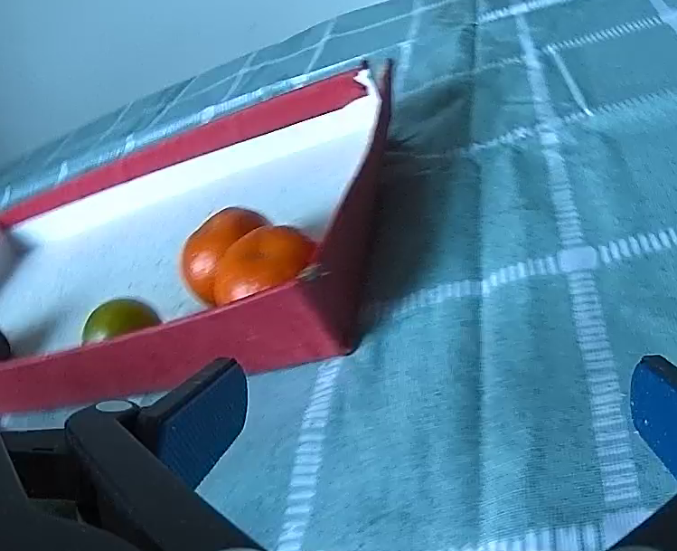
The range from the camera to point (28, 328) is 36 cm.
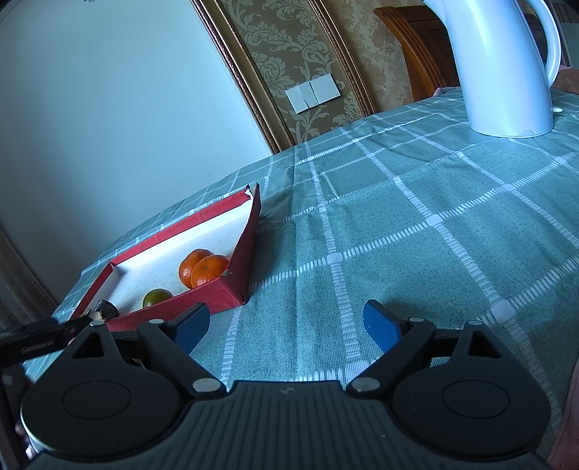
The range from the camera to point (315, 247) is 24 cm.
